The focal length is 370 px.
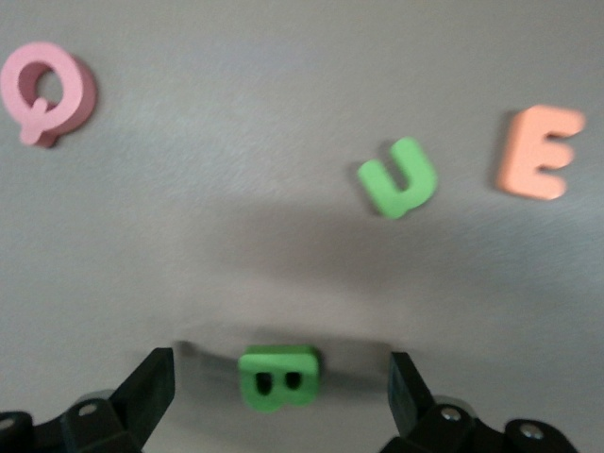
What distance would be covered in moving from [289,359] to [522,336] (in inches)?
3.70

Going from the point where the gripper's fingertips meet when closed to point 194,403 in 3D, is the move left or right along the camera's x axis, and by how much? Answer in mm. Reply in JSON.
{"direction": "left", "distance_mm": 37}

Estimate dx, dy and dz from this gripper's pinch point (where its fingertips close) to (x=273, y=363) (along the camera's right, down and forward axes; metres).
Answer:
(-0.002, -0.010, -0.020)

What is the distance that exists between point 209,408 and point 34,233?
105mm

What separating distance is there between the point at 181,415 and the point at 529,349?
0.148 metres

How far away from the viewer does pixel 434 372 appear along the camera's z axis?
0.149m

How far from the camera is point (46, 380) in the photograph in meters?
0.159

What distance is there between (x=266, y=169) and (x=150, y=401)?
95mm

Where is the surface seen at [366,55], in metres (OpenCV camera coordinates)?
(0.024, -0.067, 0.139)

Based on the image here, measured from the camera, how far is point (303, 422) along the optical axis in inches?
6.09

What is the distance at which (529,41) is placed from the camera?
0.445 ft

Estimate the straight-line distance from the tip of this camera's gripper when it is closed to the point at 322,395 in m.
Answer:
0.022

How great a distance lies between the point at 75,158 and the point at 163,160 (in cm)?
3.8

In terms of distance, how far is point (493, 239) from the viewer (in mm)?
143

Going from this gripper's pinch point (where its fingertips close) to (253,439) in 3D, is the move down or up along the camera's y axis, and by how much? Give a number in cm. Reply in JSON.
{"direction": "down", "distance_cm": 2.8}

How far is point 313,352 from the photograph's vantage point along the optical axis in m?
0.151

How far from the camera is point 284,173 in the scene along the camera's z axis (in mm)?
145

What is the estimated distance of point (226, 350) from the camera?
15.3 centimetres

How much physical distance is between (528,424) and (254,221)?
0.110 meters

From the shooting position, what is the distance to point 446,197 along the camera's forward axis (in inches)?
5.61

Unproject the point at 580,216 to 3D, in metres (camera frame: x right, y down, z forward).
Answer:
(0.107, -0.005, 0.140)

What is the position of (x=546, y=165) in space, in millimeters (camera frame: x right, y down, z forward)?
(88, -24, 132)
